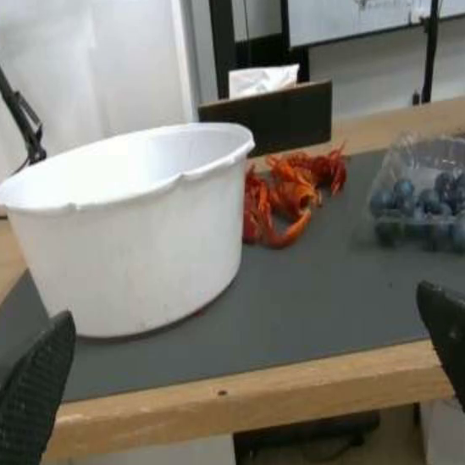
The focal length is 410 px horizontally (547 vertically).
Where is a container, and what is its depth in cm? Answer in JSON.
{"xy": [125, 220], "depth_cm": 28.1}
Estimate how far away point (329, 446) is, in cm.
126.7
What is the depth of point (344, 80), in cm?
265.8
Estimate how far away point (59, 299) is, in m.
0.324
